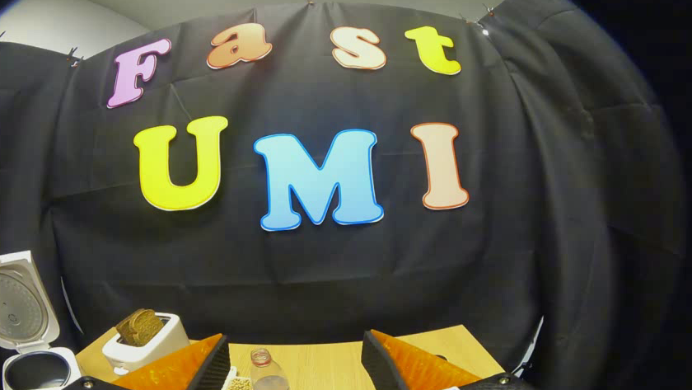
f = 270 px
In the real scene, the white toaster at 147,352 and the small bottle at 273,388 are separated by 258 millimetres, point to point.
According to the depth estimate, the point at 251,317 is 683 millimetres from the camera.
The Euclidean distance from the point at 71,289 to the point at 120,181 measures 503 millimetres.
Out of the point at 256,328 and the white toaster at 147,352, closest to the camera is the white toaster at 147,352.
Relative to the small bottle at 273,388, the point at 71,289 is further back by 186 millimetres.
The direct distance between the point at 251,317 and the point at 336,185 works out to 513 millimetres.
